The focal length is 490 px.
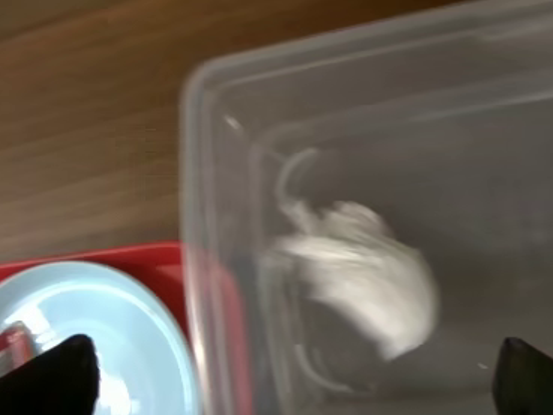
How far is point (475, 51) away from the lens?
22.7cm

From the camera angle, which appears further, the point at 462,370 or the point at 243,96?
the point at 462,370

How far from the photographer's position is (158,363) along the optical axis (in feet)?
0.98

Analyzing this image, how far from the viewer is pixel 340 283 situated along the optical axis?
0.27 metres

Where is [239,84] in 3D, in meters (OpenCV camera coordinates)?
(-0.017, -0.057, 0.225)

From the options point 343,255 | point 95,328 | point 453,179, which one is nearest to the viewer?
point 343,255

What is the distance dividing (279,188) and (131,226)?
0.11m

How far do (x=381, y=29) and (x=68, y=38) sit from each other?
27.5 cm

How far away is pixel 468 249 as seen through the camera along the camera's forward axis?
0.926ft

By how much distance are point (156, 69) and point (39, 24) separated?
0.12 meters

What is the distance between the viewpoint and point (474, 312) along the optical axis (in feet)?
0.90

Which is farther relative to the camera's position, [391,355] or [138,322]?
[138,322]

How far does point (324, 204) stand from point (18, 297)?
0.672 feet

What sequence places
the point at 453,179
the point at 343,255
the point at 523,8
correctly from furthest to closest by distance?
the point at 453,179 → the point at 343,255 → the point at 523,8

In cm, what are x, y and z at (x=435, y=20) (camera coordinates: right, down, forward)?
(7.1, -8.4, 21.0)

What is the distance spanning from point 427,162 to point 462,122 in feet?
0.11

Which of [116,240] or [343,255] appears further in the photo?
[116,240]

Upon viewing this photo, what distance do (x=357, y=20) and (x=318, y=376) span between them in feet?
0.77

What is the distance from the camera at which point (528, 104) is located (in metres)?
0.29

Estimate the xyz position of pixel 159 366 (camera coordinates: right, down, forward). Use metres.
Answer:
(-0.070, 0.095, 0.299)

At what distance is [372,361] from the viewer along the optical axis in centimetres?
28.2

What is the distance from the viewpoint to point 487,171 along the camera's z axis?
287 mm

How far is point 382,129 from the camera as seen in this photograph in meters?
0.30
